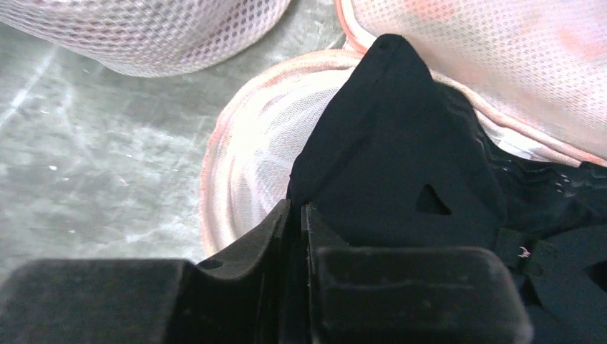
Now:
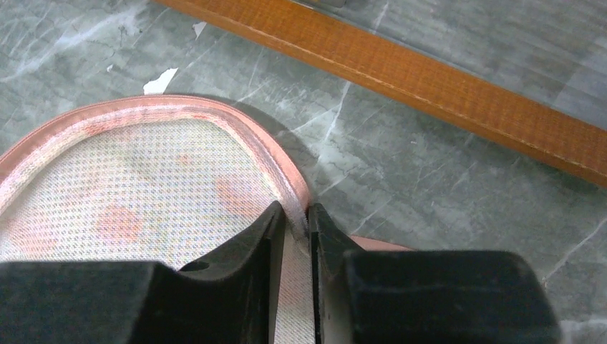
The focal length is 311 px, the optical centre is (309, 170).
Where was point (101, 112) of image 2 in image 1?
out of view
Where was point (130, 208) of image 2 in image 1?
out of view
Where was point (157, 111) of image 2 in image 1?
out of view
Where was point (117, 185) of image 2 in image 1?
out of view
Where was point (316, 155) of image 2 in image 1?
out of view
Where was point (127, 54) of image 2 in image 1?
out of view
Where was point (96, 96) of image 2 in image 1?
out of view
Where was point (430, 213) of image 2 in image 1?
out of view
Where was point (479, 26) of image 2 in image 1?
out of view
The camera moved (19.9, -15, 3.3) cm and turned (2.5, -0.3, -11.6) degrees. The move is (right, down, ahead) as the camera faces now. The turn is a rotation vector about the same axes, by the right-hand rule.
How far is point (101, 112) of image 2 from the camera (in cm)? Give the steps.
Match in image 1: out of view, so can't triangulate
Depth by eye ≈ 14.9 cm
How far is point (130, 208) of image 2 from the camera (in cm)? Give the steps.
Match in image 1: out of view, so can't triangulate
Depth by eye ≈ 15.0 cm
